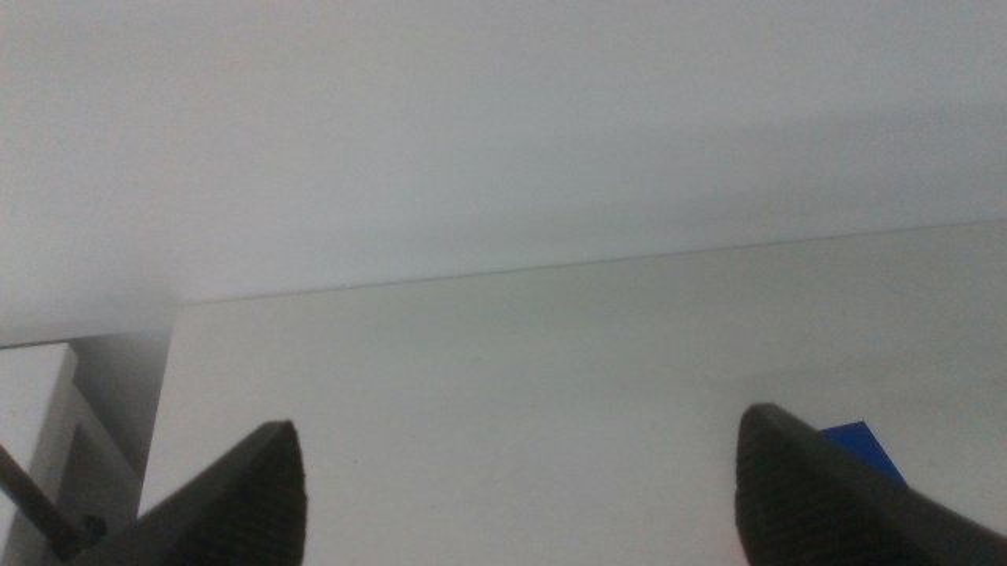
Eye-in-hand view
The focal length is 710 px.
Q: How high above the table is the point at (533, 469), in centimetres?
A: 0.0 centimetres
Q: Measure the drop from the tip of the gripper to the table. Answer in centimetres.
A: 43.9 centimetres
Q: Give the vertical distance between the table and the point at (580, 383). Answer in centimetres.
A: 0.0 centimetres
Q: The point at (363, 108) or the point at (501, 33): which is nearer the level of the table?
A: The point at (363, 108)
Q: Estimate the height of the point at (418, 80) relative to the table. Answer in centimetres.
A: 23.9 centimetres
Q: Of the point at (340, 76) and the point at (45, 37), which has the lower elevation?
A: The point at (340, 76)
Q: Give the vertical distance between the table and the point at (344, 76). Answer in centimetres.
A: 24.8 centimetres
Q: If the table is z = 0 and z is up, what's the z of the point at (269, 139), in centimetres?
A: 19.4 centimetres
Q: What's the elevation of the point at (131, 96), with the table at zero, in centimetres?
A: 24.4 centimetres
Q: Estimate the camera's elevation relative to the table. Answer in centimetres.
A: 54.6 centimetres
